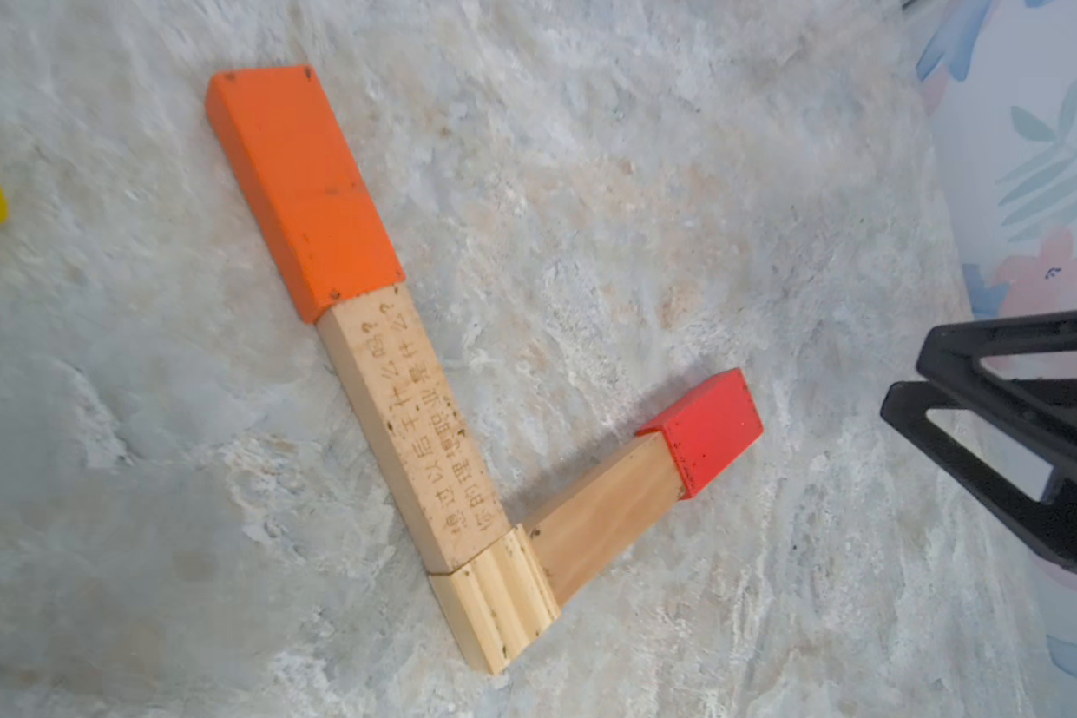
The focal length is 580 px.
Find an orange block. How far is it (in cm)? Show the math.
Position in the image: (268, 108)
Edge pixels: (250, 206), (353, 158)
Size in pixels = √((353 − 250)² + (206 − 158)²) = 114 px
Physical size ≈ 3.1 cm
Depth = focal length × physical size ÷ size in pixels = 580 × 3.1 ÷ 114 = 15.8 cm
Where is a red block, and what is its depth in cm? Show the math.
Position in the image: (713, 423)
Edge pixels: (684, 395), (733, 460)
Size in pixels = √((733 − 684)² + (460 − 395)²) = 81 px
Physical size ≈ 3.4 cm
Depth = focal length × physical size ÷ size in pixels = 580 × 3.4 ÷ 81 = 24.3 cm
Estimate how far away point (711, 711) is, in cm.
23.1
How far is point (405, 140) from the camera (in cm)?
19.3
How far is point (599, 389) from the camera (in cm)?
22.5
